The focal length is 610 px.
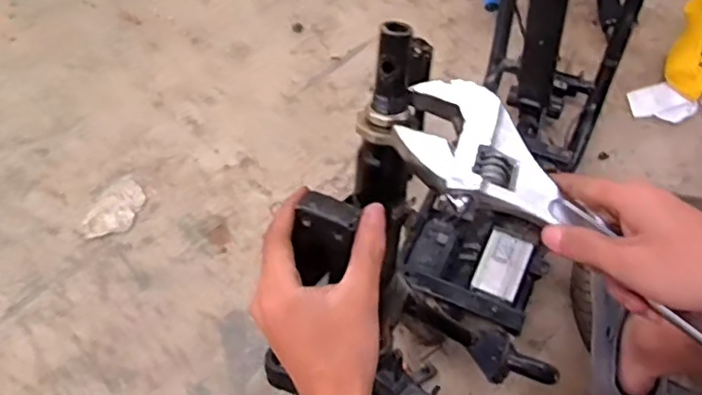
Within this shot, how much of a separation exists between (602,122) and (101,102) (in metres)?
0.981

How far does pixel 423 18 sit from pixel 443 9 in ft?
0.173

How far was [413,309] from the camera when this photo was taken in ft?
1.987

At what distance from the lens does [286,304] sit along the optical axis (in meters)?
0.376

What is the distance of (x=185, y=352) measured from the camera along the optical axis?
38.49 inches

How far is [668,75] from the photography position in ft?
3.739

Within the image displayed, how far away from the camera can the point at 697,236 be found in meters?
0.340

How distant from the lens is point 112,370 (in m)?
0.970

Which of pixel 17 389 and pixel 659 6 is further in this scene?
pixel 659 6

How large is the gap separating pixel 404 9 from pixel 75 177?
2.418ft

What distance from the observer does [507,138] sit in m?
0.420

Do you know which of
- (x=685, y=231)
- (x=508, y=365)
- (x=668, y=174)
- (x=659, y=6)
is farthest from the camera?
(x=659, y=6)

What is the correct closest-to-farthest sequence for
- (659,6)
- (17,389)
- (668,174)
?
(17,389) < (668,174) < (659,6)

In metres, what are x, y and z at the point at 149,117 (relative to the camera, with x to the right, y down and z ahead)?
(-0.381, -0.158, 1.221)

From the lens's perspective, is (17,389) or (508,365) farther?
(17,389)

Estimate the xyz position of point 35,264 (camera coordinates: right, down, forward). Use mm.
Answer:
(-512, 106, 1083)

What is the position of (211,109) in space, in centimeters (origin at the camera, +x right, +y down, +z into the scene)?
(-26.4, -17.5, 121.8)

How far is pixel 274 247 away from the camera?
398 millimetres

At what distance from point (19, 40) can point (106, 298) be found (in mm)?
651

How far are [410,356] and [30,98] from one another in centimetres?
89.5

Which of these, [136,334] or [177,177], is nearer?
[136,334]

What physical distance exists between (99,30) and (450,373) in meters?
1.012

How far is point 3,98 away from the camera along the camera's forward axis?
125.8 centimetres
